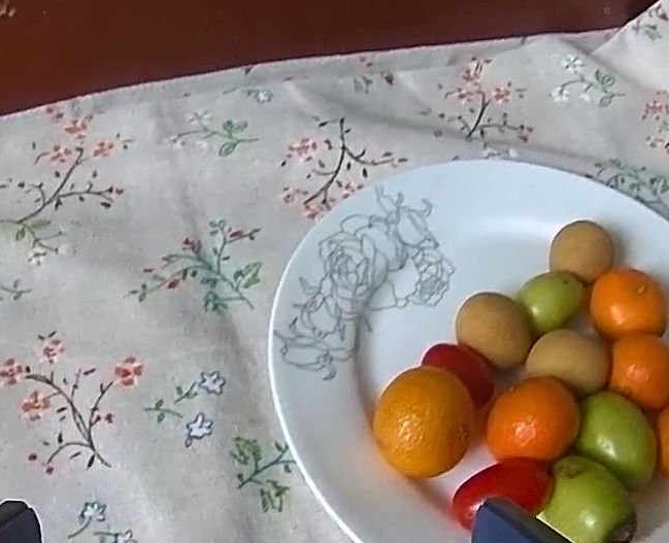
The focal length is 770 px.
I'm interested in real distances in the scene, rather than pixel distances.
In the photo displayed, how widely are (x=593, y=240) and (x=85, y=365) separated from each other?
0.201 meters

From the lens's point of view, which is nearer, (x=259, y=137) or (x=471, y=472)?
(x=471, y=472)

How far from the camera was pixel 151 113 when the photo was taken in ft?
1.138

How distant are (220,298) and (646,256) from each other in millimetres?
185

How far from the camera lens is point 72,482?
0.791ft

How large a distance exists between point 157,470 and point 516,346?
0.431 ft

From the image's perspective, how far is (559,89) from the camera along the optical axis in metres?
0.396

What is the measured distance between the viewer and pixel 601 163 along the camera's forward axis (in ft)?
1.193

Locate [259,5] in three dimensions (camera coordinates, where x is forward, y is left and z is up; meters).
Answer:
(0.345, 0.033, 0.125)

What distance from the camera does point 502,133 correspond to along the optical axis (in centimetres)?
37.6

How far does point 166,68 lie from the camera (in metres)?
0.354

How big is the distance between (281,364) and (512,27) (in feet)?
0.814

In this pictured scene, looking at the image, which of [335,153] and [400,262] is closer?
[400,262]

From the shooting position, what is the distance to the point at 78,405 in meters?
0.259

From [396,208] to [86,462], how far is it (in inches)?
6.28

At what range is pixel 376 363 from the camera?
10.94 inches

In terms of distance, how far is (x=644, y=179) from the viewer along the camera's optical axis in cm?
35.4

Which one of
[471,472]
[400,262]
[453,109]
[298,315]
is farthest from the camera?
[453,109]

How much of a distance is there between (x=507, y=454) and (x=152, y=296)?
14.5 cm

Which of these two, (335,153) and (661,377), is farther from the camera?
(335,153)

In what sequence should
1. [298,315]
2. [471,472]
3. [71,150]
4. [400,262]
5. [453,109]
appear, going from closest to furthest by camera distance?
[471,472]
[298,315]
[400,262]
[71,150]
[453,109]

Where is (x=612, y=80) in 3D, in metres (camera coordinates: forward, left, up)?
(0.396, -0.154, 0.105)

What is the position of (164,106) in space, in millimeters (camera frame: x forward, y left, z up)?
(350, 79, 78)
